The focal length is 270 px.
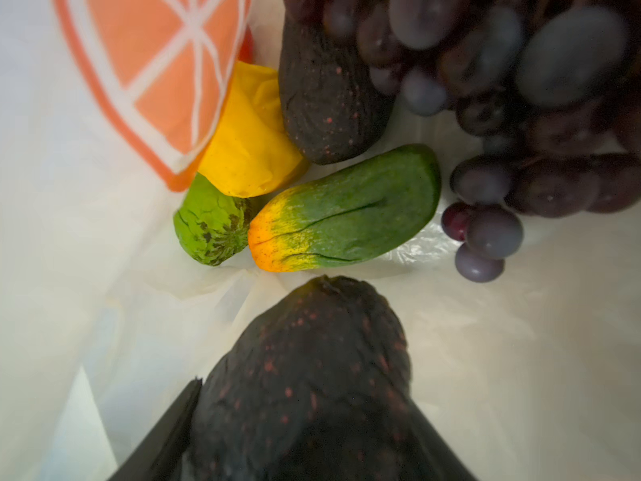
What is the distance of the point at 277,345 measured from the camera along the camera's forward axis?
6.6cm

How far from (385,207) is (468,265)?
4.3 centimetres

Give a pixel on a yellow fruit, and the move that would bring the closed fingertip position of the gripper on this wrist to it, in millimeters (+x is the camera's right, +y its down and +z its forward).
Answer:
(250,149), offset (-24, -94, 42)

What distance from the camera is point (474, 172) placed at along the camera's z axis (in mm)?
108

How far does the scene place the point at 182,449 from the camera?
0.201 feet

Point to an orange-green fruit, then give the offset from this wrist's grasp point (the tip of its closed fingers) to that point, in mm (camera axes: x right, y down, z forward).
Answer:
[345, 209], offset (23, -65, 39)

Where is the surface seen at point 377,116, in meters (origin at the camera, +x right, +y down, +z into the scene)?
(0.024, -0.050, 0.119)

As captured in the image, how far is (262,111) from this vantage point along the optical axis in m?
0.134

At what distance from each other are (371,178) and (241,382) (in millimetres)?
94

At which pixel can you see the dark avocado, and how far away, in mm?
[308,375], 60 mm

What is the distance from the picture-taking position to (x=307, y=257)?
6.01 inches

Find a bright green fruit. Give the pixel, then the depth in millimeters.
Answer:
[208,225], 177 millimeters

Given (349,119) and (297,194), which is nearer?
(349,119)

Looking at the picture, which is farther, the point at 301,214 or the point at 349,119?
the point at 301,214

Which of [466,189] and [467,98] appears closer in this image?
[467,98]

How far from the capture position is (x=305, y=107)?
0.384ft

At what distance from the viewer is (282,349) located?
65 millimetres

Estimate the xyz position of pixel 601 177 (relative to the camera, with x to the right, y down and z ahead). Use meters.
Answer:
(0.084, -0.018, 0.092)

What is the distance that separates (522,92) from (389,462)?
0.296 ft

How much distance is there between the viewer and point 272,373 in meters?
0.061

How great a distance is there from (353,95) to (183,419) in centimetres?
11.6
